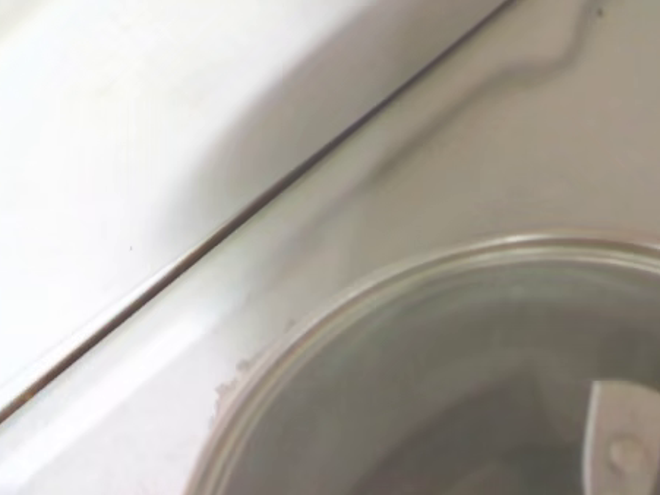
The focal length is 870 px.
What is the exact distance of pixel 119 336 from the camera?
0.944 feet

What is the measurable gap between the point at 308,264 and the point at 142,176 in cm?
6.6

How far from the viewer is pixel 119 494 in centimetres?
28.7

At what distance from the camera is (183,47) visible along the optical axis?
22.1 cm

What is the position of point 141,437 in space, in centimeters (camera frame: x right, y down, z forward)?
(-6.1, 6.1, 28.7)

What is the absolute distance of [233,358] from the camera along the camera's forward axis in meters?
0.287

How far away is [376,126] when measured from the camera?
284 mm

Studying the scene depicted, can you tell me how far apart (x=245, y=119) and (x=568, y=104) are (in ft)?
0.344

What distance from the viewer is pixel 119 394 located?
289 millimetres

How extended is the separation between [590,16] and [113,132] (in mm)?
155

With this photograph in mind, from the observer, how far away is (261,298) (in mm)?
288

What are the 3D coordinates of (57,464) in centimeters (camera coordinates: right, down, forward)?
(-8.7, 7.0, 29.0)

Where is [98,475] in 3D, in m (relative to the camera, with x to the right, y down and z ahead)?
(-0.074, 0.073, 0.288)

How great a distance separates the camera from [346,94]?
0.269m

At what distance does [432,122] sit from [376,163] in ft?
0.073

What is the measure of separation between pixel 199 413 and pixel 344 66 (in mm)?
119

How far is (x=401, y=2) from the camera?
25.3cm

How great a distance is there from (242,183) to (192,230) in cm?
2.1
